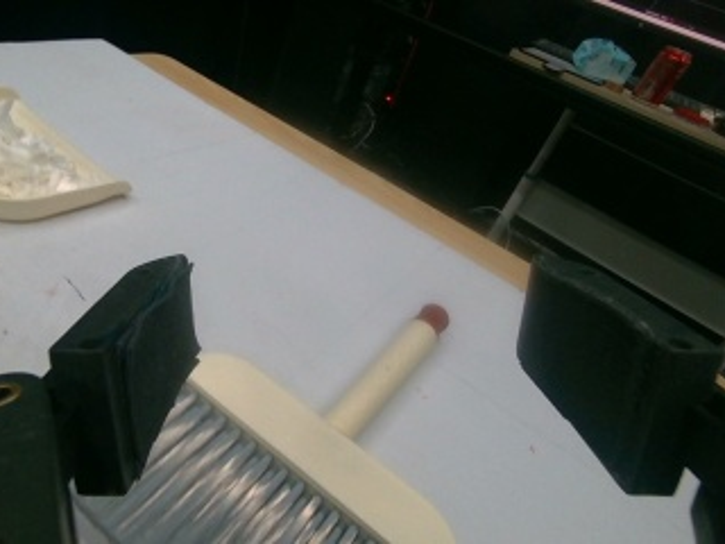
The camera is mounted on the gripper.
### How far from the camera would you say the point at (547, 218) is?
Options: 601 mm | 1010 mm | 1698 mm
1698 mm

### distance camera the point at (14, 243)
Options: 194 mm | 291 mm | 437 mm | 130 mm
291 mm

### Am I right that the point at (495, 119) is closer to the camera than the point at (658, 502), or not?
Options: Yes | No
No

### what is distance of the point at (164, 141) to the camera
Options: 455 mm | 706 mm
455 mm

### Which has the larger depth value, the point at (483, 479) or the point at (94, 513)?
Options: the point at (483, 479) | the point at (94, 513)
the point at (483, 479)

